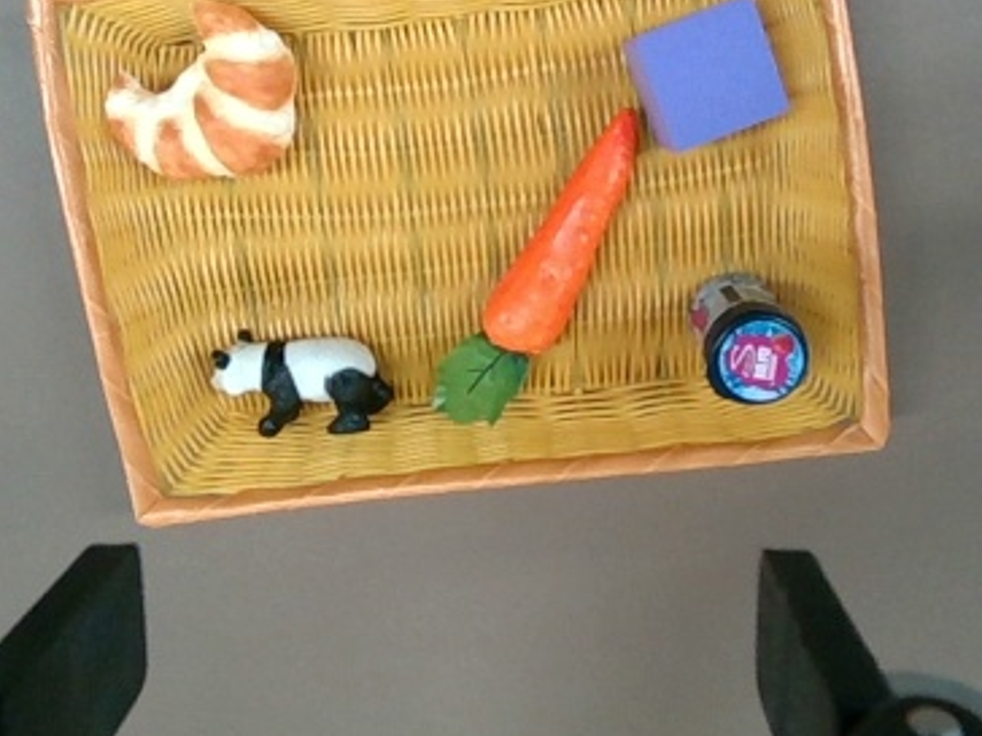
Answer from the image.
[INFO] sideways and up-down gripper shift to the tray @ (856, 163): Right by 176 millimeters; up by 58 millimeters
[INFO] the tray @ (856, 163) offset from the gripper tips along pointing direction: 352 millimeters
